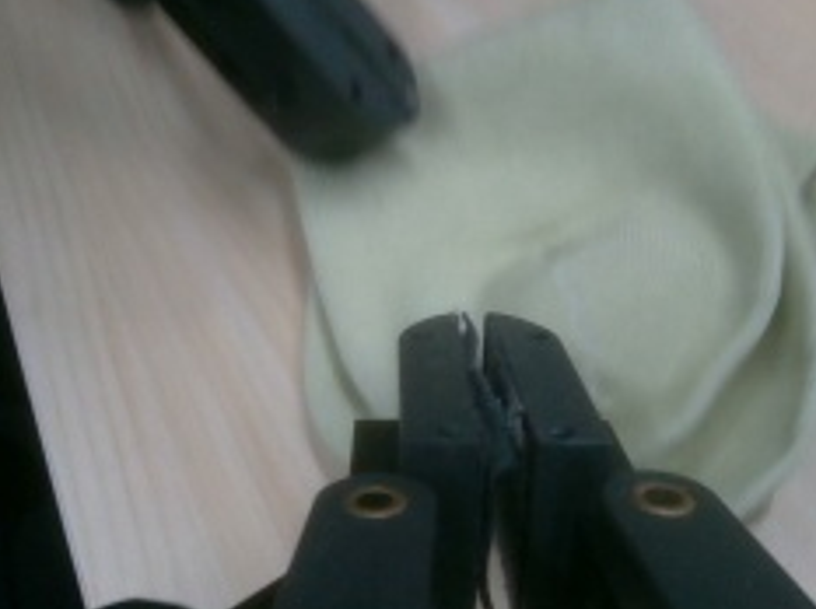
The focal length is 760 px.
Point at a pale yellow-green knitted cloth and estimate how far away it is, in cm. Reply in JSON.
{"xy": [590, 201], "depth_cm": 13.5}
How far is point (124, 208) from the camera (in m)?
0.164
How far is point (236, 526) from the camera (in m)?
0.131
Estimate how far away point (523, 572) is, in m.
0.073
